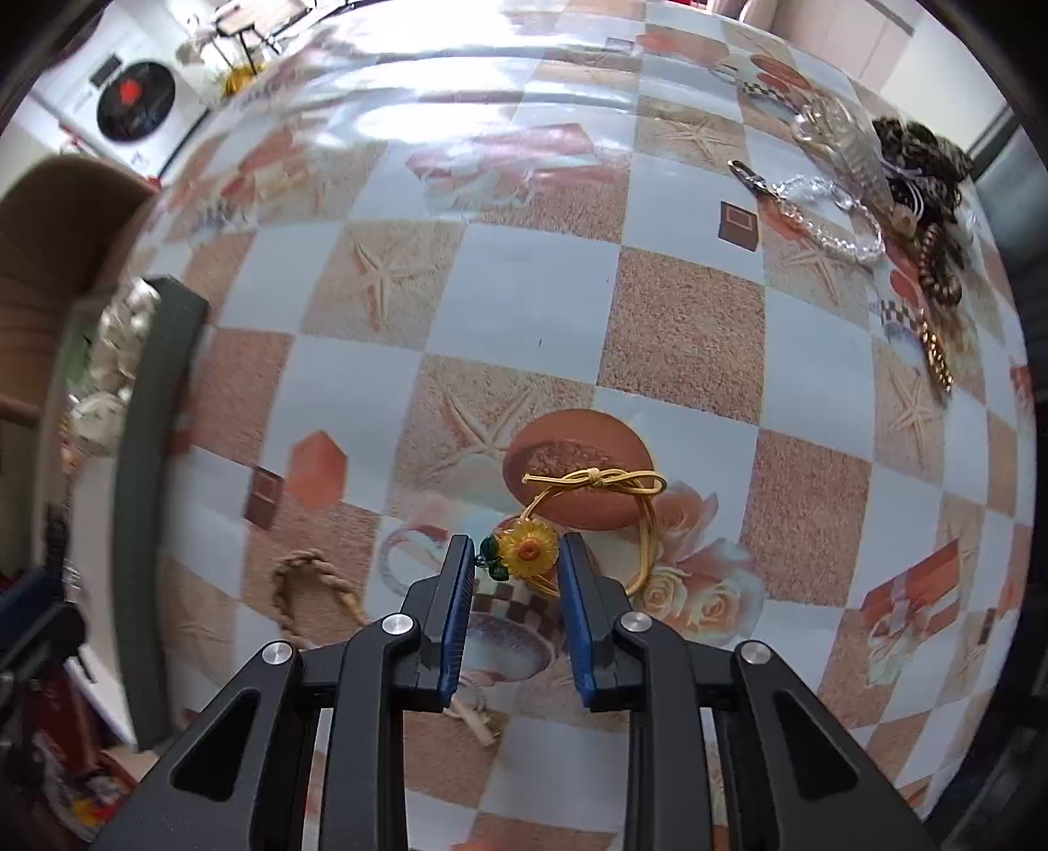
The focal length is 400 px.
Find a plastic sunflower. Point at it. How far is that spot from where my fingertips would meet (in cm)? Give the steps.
Where the fingertips would meet: pixel (516, 557), depth ≈ 12.9 cm
Plastic sunflower: pixel (529, 548), depth ≈ 12.1 cm
Forward = object depth - fingertip depth = 12.1 - 12.9 = -0.8 cm
Right of the fingertips ≈ 0.4 cm
Down from the fingertips ≈ -0.5 cm
Total distance = sqrt(forward^2 + right^2 + down^2) = sqrt((-0.8)^2 + 0.4^2 + (-0.5)^2) = 1.0 cm
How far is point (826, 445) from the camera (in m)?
0.128
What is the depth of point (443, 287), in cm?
15.4
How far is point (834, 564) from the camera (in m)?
0.122
